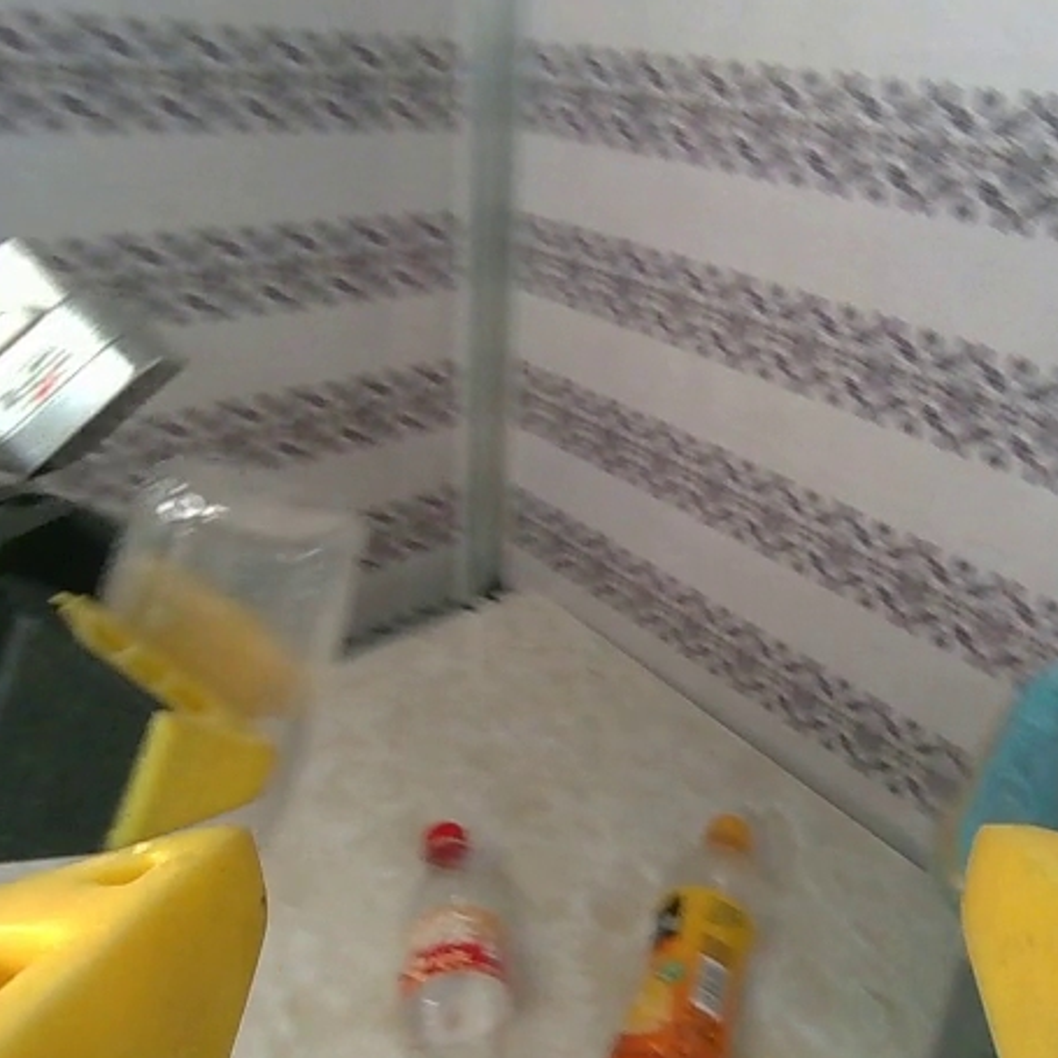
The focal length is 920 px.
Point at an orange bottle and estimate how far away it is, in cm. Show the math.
Position in the image: (682, 1021)
Endpoints: (654, 938), (746, 971)
Size in the image = √((746 - 654)² + (971 - 938)²) = 98 px
Physical size ≈ 5.6 cm
Distance from the camera = focal length · physical size / size in the image = 920 · 5.6 / 98 = 52.6 cm
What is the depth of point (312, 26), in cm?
65.6
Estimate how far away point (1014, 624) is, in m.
0.57
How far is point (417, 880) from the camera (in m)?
0.62
